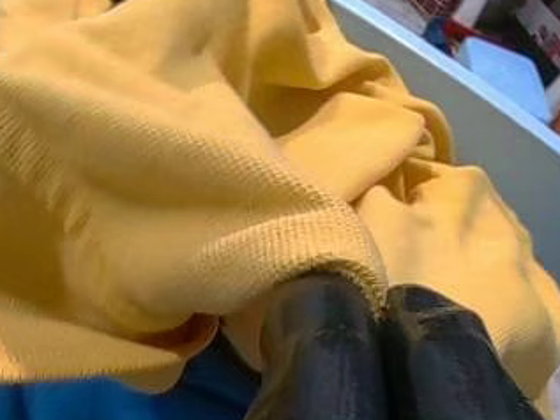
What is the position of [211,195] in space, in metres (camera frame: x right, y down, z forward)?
(-0.010, -0.002, 0.112)

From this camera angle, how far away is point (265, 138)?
12.1cm

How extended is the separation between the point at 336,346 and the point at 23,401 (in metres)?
0.186

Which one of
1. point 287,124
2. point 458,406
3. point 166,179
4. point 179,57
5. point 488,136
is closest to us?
point 458,406

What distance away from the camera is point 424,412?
0.213ft

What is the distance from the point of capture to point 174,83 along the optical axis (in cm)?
16.0

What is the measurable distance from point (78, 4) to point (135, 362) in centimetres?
17.4

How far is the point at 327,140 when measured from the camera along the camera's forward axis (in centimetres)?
23.9

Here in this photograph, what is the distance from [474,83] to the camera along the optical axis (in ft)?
1.544

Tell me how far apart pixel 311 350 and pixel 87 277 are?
64 mm

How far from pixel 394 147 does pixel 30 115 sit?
14.3cm

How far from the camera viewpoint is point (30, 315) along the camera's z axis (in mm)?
125

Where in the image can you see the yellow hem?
(285, 246)

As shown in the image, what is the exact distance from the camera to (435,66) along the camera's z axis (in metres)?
0.465

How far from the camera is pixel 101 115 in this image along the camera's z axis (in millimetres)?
119

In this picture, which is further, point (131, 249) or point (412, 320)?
point (131, 249)

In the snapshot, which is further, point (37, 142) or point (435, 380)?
point (37, 142)

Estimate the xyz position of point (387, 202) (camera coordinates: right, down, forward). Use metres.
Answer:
(0.031, -0.002, 0.208)
